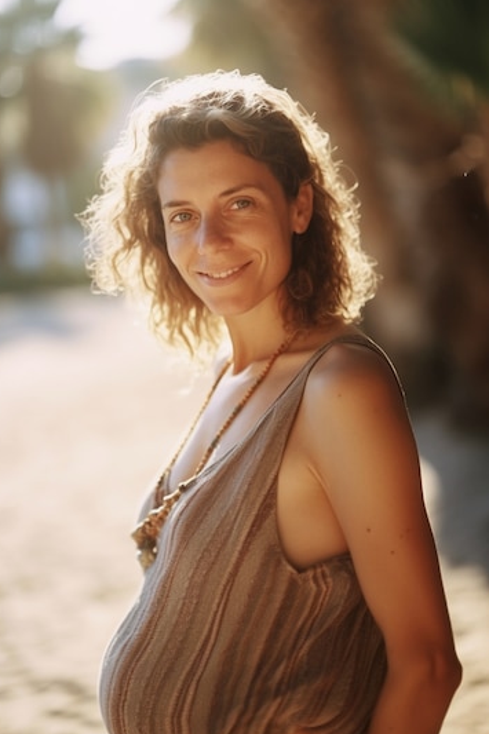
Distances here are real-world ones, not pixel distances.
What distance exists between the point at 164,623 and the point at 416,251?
7.37 meters

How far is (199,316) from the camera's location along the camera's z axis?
2.40 m

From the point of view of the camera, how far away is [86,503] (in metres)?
8.04

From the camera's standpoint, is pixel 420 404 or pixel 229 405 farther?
pixel 420 404

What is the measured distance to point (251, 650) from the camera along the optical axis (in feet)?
5.49

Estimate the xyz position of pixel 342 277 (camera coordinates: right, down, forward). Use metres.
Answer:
(0.19, -0.17, 2.03)

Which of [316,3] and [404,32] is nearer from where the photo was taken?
[404,32]

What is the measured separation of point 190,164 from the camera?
6.04 ft

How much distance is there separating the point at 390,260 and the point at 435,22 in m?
4.86

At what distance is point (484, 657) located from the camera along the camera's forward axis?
4287 mm

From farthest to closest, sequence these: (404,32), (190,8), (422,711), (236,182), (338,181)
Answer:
1. (190,8)
2. (404,32)
3. (338,181)
4. (236,182)
5. (422,711)

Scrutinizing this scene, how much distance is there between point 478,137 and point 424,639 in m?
5.12

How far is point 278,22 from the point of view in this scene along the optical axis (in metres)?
8.44

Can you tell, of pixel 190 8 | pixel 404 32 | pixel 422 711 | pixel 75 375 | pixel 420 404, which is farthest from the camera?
pixel 190 8

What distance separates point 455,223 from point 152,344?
990 cm

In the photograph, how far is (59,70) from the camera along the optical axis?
106ft

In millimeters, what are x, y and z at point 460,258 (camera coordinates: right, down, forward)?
(1718, -864, 8444)

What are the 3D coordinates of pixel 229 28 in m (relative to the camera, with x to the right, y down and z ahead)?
(-0.32, -7.07, 22.16)

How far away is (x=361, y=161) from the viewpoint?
31.1ft

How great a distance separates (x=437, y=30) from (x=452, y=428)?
4.55 metres

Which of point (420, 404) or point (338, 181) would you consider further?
point (420, 404)

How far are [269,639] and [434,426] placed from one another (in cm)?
785

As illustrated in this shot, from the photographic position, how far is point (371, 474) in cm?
148
